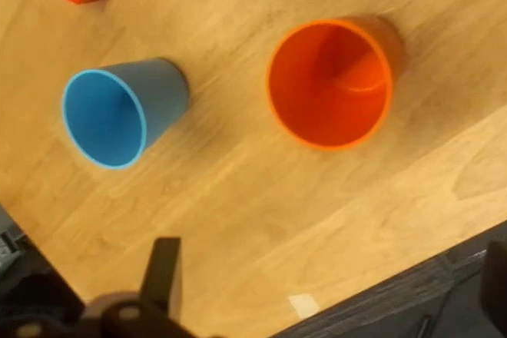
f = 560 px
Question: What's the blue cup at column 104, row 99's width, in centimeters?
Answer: 10 cm

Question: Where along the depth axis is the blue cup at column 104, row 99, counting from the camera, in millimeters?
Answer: 455 mm

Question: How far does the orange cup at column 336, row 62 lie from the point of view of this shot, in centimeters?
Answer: 40 cm

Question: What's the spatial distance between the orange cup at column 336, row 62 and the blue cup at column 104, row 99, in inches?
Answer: 7 in

